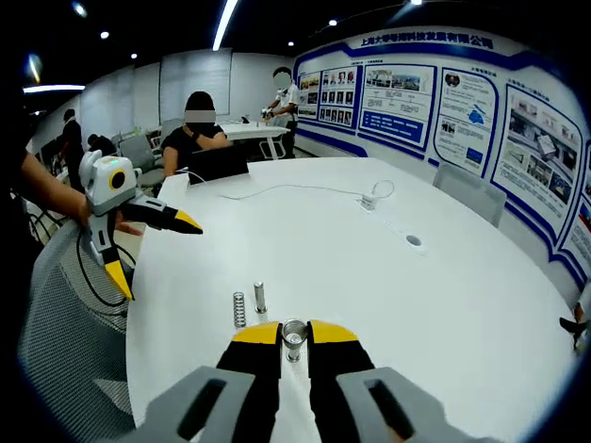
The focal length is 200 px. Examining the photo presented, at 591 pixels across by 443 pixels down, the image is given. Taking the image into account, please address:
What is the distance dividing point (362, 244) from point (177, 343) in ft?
1.235

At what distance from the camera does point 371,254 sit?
371mm

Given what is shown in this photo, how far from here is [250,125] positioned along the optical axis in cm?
252.7

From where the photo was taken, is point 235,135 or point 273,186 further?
point 235,135

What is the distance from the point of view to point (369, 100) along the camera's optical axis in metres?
2.292

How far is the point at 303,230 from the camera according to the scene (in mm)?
429

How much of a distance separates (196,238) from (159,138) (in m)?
4.014

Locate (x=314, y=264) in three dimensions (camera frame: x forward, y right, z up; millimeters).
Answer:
(341, 33, -75)

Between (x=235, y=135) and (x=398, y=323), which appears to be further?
(x=235, y=135)

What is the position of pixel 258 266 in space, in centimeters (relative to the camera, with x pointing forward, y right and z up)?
(32.9, -6.3, -7.6)

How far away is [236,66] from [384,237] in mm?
4913

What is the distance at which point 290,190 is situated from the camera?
60.3 centimetres

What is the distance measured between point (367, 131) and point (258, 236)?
2741 millimetres

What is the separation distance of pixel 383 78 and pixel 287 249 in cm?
275.8

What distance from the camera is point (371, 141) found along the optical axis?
2508 millimetres

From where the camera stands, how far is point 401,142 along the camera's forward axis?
6.774 ft

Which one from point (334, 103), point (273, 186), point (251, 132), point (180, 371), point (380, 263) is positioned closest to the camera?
point (180, 371)

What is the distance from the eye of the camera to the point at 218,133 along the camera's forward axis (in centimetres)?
109.3

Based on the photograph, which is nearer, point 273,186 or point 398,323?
point 398,323

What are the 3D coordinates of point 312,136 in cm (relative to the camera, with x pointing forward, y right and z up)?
(389.7, 35.3, 179.7)

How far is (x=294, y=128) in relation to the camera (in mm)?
2445

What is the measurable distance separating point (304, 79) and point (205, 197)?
4.308 meters

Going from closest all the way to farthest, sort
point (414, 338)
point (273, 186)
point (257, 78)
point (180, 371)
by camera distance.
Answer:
point (180, 371) → point (414, 338) → point (273, 186) → point (257, 78)
